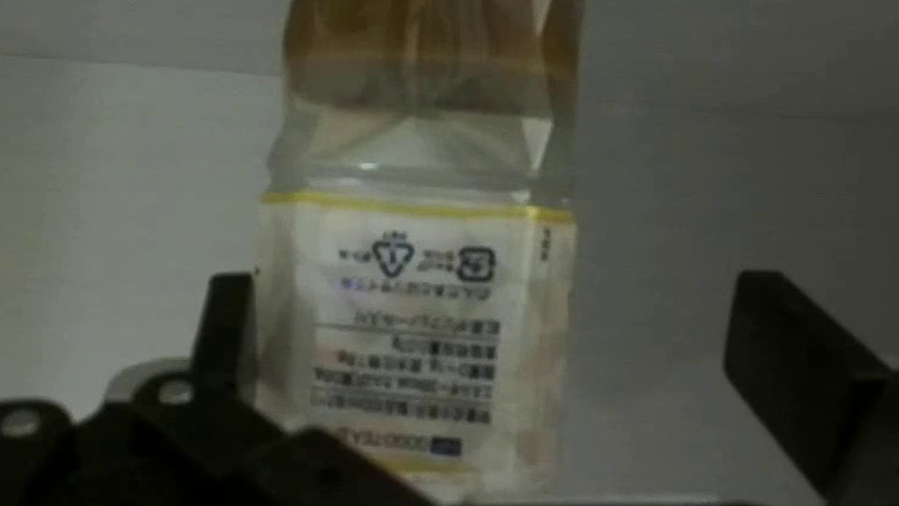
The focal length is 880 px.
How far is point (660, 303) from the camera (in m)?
0.43
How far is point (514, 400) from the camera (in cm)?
14.7
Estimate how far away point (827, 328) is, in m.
0.14
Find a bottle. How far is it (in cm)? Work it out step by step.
Location: (426, 151)
Edges: (281, 126), (566, 154)
Size in pixels = sqrt((566 - 281)^2 + (154 - 126)^2) = 286 px
Physical size: about 5.1 cm
Distance = focal length * physical size / size in pixels = 880 * 5.1 / 286 = 15.7 cm
